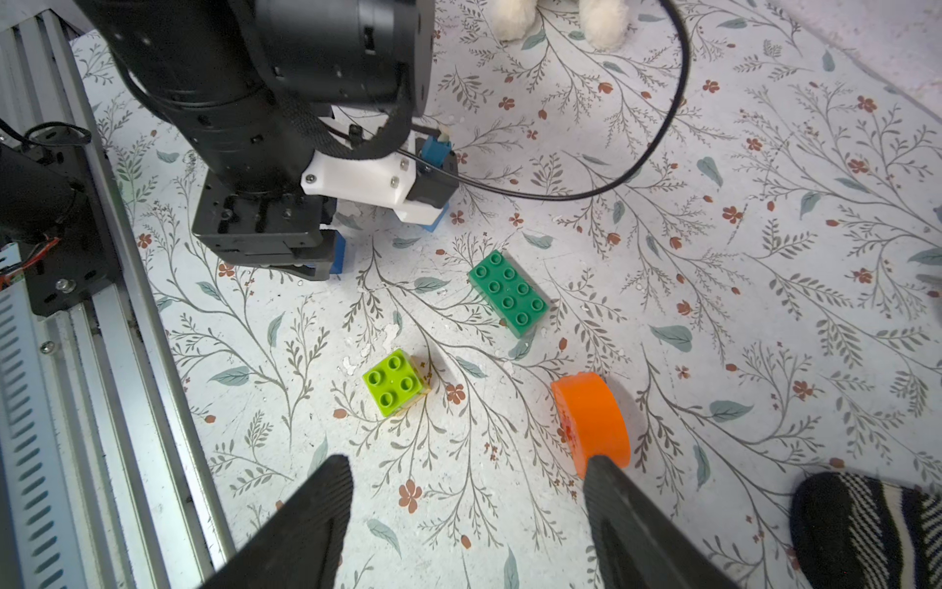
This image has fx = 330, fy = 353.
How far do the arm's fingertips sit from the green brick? It measures 0.177 metres.
